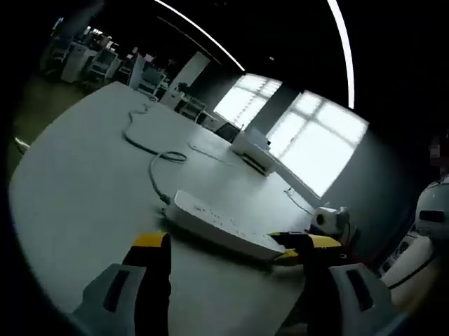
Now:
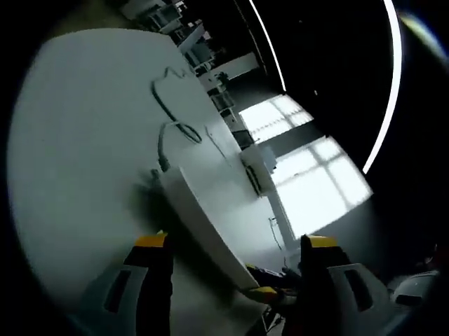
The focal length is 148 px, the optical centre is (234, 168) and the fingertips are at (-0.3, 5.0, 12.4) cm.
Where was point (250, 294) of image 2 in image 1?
[278, 262]
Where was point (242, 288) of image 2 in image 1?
[268, 259]
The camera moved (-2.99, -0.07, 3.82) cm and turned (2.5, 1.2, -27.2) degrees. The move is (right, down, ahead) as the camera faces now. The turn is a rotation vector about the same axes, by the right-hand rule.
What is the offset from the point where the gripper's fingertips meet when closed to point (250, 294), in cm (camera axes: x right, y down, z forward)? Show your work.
Match in image 1: (278, 262)
Lens distortion: too large to triangulate
Depth: about 16.8 cm
Right of the camera: about 2.6 cm
Down from the camera: about 19.9 cm
From the fingertips = (right, down, depth) - fingertips = (2.6, 19.9, 16.8) - (-0.3, 5.0, 12.4) = (2.9, 14.9, 4.4) cm
If I closed now, would that point be between the fingertips? no
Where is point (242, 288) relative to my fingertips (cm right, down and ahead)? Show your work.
Match in image 1: (268, 259)
Lens distortion: too large to triangulate
Depth: about 17.4 cm
Right of the camera: about 1.3 cm
Down from the camera: about 18.9 cm
From the fingertips = (right, down, depth) - fingertips = (1.3, 18.9, 17.4) - (-0.3, 5.0, 12.4) = (1.6, 13.9, 5.0) cm
If I closed now, would that point be between the fingertips? no
